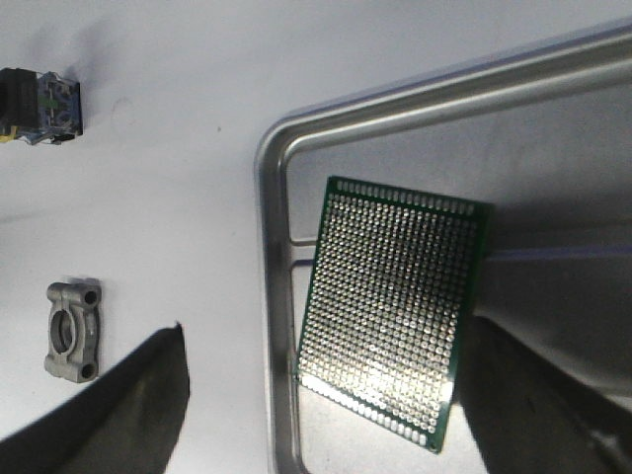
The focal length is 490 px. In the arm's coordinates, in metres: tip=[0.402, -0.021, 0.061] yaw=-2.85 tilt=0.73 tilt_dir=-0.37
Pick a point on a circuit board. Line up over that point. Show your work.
Circuit board: pixel (400, 251)
Spot straight below the gripper: (414, 330)
Error right in the image ~ -0.003 m
Error up in the image ~ 0.026 m
Image right, in the arm's axes = (cos(yaw), sin(yaw)) = (cos(-2.85), sin(-2.85)) = (-0.958, -0.287)
Image up, in the arm's axes = (-sin(yaw), cos(yaw)) = (0.287, -0.958)
Move = error right * image right + error up * image up = -0.003 * (-0.958, -0.287) + 0.026 * (0.287, -0.958) = (0.010, -0.024) m
Goal = tip + move = (0.402, -0.021) + (0.010, -0.024) = (0.412, -0.045) m
Distance to move = sqrt(0.010**2 + (-0.024)**2) = 0.026 m
Lined up before the move (within 0.02 m)? 0.026 >= 0.02, so no
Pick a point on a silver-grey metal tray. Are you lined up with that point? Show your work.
Silver-grey metal tray: pixel (525, 133)
Spot straight below the gripper: (414, 330)
Error right in the image ~ 0.037 m
Error up in the image ~ 0.059 m
Image right, in the arm's axes = (cos(yaw), sin(yaw)) = (cos(-2.85), sin(-2.85)) = (-0.958, -0.287)
Image up, in the arm's axes = (-sin(yaw), cos(yaw)) = (0.287, -0.958)
Move = error right * image right + error up * image up = 0.037 * (-0.958, -0.287) + 0.059 * (0.287, -0.958) = (-0.019, -0.067) m
Goal = tip + move = (0.402, -0.021) + (-0.019, -0.067) = (0.383, -0.088) m
Distance to move = sqrt((-0.019)**2 + (-0.067)**2) = 0.070 m
Lined up (within 0.02 m)? 0.070 >= 0.02, so no
